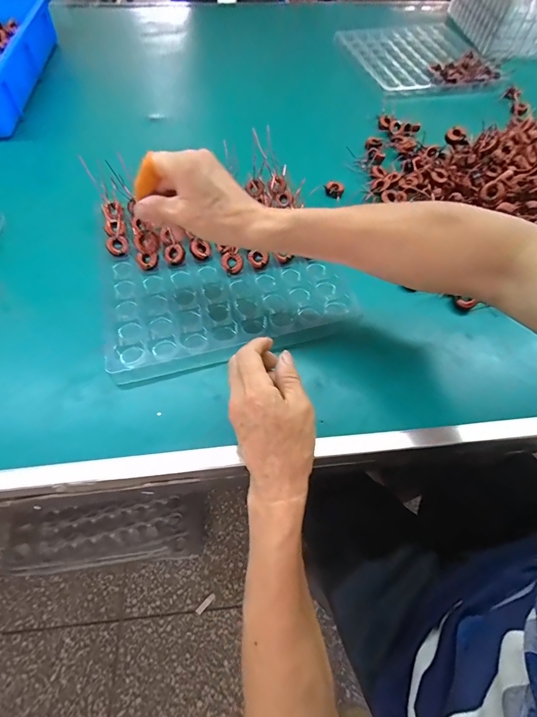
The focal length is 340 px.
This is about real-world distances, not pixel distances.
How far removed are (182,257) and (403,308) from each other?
0.920 ft

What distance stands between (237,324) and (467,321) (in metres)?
0.272

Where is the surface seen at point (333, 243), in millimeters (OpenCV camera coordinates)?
(60, -106, 317)

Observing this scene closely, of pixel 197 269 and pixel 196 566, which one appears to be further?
pixel 196 566

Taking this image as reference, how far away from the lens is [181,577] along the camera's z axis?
2.883 ft

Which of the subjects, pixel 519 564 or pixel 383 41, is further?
pixel 383 41

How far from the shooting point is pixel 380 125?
62.0cm

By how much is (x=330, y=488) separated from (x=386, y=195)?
0.421 meters

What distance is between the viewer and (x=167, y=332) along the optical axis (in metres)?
0.380

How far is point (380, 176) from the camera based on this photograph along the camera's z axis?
532 millimetres

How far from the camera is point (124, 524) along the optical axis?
0.658 m

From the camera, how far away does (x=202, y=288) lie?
419 millimetres

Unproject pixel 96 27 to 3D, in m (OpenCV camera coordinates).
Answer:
(-0.417, -0.801, 0.834)

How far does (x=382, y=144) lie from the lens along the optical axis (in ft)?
1.882

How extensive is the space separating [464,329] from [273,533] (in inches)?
12.43

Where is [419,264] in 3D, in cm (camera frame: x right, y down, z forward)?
(13.6, -8.5, 31.1)

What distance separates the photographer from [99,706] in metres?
0.753

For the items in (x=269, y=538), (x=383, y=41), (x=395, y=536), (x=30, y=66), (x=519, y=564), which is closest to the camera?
(x=269, y=538)

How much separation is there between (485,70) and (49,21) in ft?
2.957

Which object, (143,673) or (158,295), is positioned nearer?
(158,295)

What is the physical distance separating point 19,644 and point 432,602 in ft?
3.140

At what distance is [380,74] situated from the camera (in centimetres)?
70.7

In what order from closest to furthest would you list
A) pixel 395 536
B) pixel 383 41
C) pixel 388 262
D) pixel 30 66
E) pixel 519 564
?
pixel 388 262 → pixel 519 564 → pixel 395 536 → pixel 30 66 → pixel 383 41
